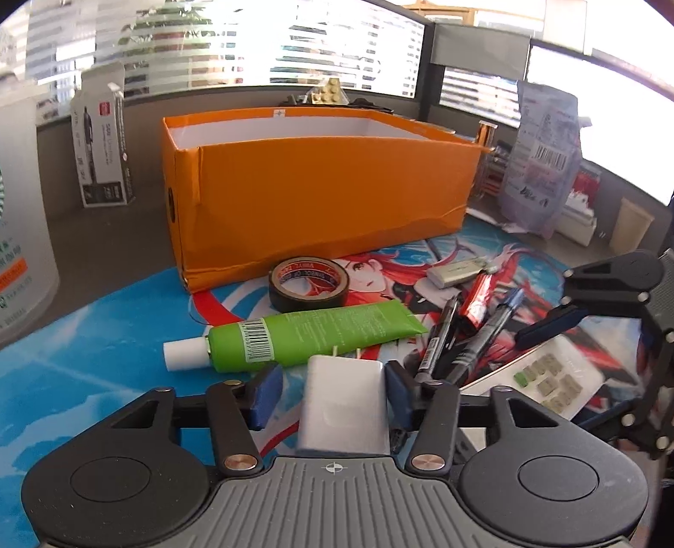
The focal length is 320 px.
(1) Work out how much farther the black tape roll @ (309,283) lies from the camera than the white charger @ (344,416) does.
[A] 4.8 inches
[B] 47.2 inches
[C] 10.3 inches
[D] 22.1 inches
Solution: [A] 4.8 inches
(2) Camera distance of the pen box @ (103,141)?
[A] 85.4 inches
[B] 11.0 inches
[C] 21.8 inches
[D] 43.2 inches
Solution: [B] 11.0 inches
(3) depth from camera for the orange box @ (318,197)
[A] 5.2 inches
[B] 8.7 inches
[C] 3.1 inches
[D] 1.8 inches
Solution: [B] 8.7 inches
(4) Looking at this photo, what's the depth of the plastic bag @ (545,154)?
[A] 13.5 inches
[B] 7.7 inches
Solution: [A] 13.5 inches
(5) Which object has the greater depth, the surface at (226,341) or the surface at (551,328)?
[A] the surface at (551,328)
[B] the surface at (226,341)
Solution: [A] the surface at (551,328)
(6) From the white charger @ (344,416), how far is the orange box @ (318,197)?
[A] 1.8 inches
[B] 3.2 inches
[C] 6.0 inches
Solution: [C] 6.0 inches
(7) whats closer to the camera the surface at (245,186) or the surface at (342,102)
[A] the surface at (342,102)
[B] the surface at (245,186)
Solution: [B] the surface at (245,186)
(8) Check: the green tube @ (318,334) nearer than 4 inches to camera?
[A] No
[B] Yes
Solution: [A] No
